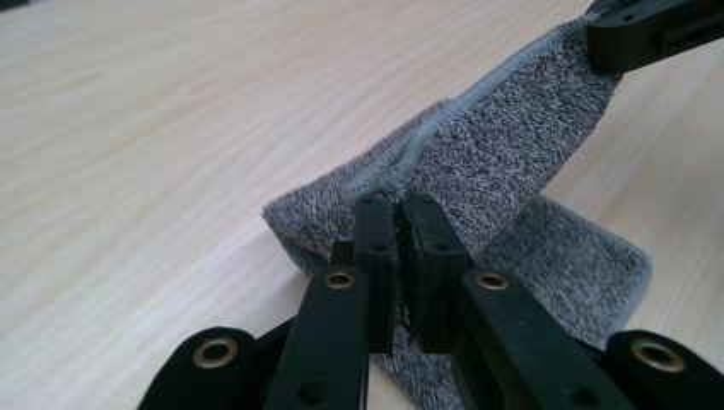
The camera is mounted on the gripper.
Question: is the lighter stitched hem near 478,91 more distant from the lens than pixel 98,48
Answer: no

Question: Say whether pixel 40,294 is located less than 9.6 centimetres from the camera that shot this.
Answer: no

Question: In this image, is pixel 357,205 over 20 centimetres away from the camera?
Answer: no

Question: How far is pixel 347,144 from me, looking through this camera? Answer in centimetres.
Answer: 23.7 centimetres, roughly.

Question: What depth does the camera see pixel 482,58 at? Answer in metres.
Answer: Close to 0.302 metres.

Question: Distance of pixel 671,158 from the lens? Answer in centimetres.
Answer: It's about 25.2 centimetres away.

